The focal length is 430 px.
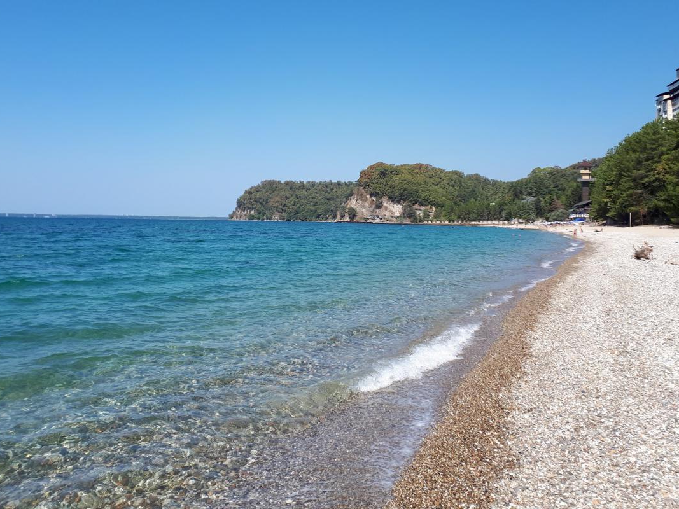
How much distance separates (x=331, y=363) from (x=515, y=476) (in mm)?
4941

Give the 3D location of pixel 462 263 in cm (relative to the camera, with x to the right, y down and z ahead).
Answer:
(826, 58, 2921)

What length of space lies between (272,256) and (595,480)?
97.5ft

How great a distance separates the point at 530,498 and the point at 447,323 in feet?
27.9

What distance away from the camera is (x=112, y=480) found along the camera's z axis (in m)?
4.96

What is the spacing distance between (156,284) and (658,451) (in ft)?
59.7

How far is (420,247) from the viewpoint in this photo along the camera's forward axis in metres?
47.4

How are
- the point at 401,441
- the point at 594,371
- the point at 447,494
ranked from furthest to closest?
the point at 594,371, the point at 401,441, the point at 447,494

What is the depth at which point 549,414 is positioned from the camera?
6.05 m

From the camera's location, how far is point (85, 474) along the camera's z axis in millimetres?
5064

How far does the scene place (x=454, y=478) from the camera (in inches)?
184

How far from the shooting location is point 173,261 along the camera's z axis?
93.5 ft

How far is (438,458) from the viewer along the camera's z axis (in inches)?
205

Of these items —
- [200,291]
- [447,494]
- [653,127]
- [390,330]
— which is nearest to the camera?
[447,494]

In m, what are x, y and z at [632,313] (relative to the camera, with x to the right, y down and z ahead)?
(8.03, 1.62, 12.04)

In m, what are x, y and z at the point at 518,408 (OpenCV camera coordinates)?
(2.60, 2.24, 6.35)

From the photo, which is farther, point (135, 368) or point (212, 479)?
point (135, 368)

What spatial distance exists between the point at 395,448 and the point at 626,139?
284 ft

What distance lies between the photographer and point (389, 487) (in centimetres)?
474

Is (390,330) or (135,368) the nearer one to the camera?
(135,368)

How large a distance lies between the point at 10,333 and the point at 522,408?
11.7m

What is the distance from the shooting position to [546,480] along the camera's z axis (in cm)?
443

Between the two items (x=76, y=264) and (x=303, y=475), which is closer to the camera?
(x=303, y=475)
